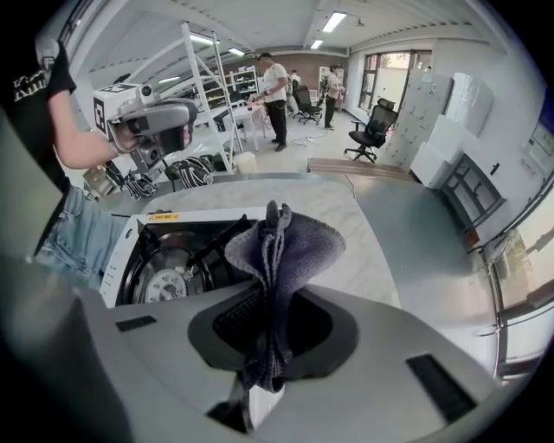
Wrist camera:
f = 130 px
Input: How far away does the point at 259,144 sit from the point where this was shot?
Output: 8.7 ft
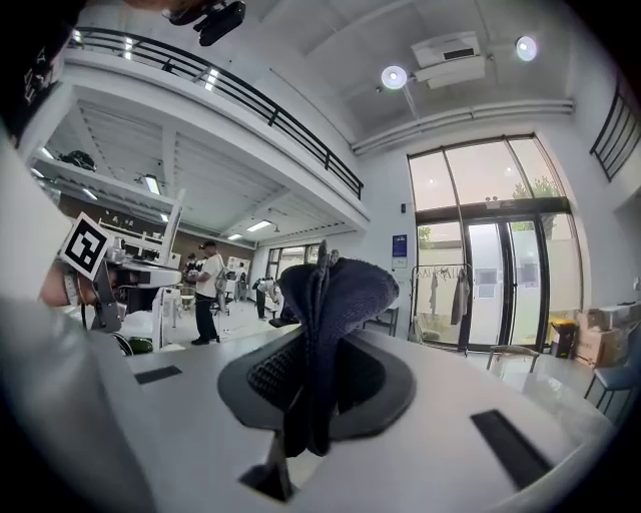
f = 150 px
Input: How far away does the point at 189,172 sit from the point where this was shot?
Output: 6.6 ft
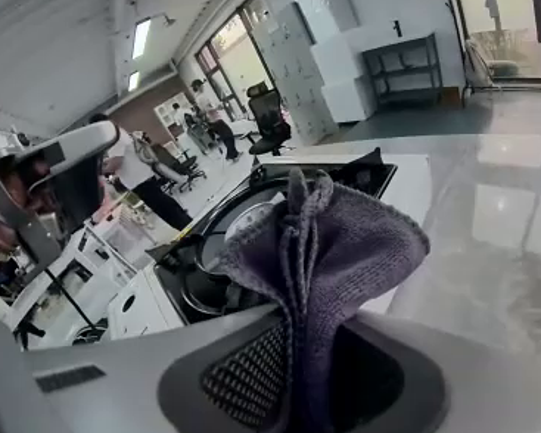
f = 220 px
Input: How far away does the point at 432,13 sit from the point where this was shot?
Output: 4.0 ft
